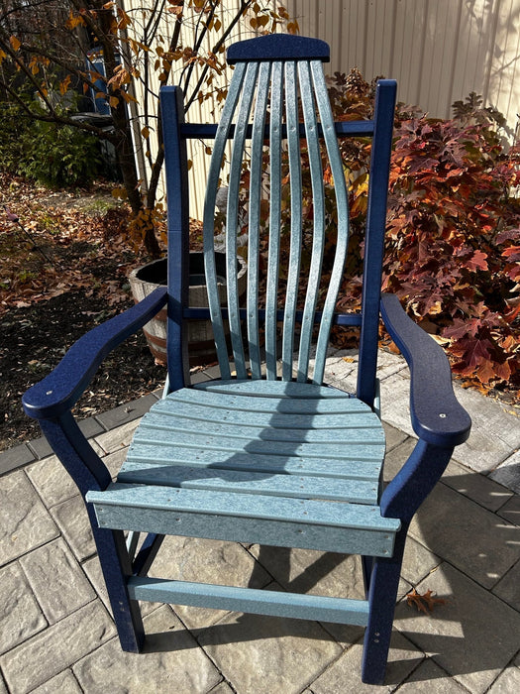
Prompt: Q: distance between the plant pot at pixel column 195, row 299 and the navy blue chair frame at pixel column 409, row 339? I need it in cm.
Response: 105 cm

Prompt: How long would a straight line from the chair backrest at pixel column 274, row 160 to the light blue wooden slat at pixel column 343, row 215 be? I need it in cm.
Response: 19 cm

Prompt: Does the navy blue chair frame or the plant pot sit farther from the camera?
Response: The plant pot

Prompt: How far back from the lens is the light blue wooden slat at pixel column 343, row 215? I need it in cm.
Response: 162 cm

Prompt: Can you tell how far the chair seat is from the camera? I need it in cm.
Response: 136 cm

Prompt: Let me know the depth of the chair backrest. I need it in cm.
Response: 164 cm

